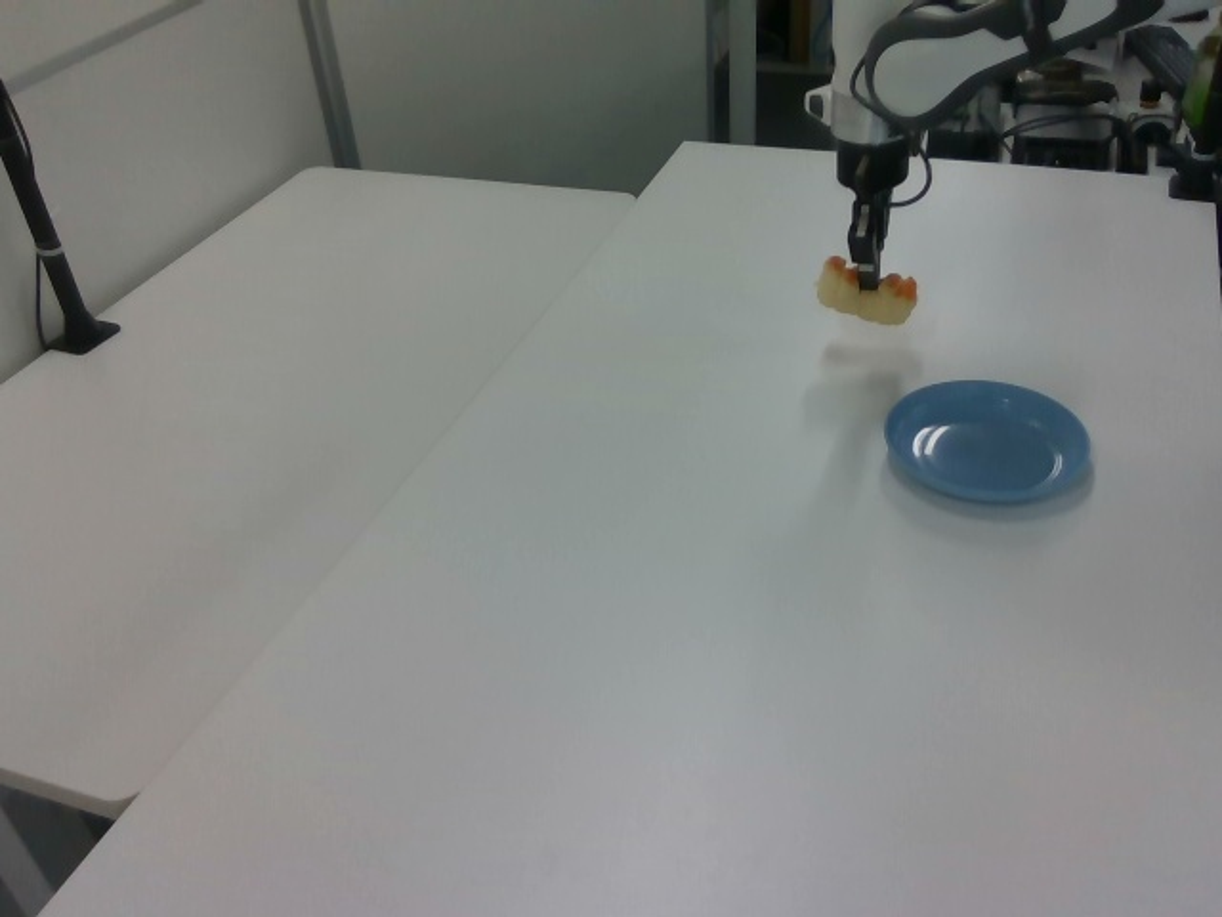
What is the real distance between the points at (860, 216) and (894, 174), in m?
0.054
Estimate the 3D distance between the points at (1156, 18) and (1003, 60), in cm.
11.8
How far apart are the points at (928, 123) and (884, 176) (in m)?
0.156
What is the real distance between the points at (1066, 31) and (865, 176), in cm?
28.4
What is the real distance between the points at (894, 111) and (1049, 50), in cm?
13.9
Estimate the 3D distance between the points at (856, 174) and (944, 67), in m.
0.212
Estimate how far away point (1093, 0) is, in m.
0.929
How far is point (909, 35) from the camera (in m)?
1.014
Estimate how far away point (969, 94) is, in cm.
101.6
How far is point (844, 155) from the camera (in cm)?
120.8
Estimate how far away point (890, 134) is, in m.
1.171
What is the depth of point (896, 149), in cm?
119.3
